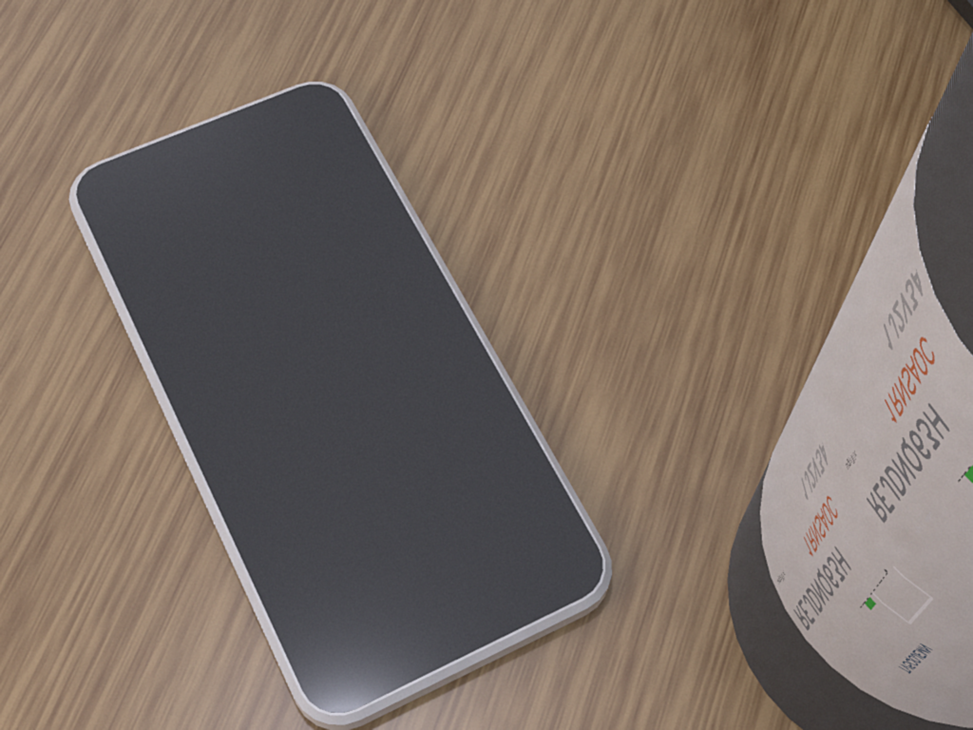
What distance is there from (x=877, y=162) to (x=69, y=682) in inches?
8.96

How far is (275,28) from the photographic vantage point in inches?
15.73

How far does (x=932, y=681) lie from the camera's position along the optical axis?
264mm

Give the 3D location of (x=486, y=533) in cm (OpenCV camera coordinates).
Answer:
(0.0, 3.6, 33.0)

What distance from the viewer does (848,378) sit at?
23.3 centimetres

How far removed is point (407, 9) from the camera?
403mm

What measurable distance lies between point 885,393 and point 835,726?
0.370ft

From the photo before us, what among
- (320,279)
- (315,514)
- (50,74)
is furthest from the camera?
(50,74)

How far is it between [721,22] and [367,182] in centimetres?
10.7

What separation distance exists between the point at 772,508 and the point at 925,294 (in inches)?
3.82

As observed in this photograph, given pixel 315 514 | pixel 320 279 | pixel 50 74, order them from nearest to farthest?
pixel 315 514, pixel 320 279, pixel 50 74

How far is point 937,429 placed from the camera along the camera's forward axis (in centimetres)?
20.7

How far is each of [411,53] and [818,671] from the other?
192 mm

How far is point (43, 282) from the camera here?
1.195 feet

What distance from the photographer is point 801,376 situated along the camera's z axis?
35.8cm

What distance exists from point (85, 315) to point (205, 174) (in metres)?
0.044

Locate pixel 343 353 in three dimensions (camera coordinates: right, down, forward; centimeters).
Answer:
(-3.2, -0.3, 34.8)

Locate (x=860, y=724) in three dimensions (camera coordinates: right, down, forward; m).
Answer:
(0.073, 0.070, 0.299)

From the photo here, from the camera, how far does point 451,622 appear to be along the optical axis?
0.321m

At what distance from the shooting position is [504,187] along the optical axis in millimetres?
379

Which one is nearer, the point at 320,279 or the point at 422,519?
the point at 422,519

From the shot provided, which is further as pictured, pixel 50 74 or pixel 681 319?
pixel 50 74
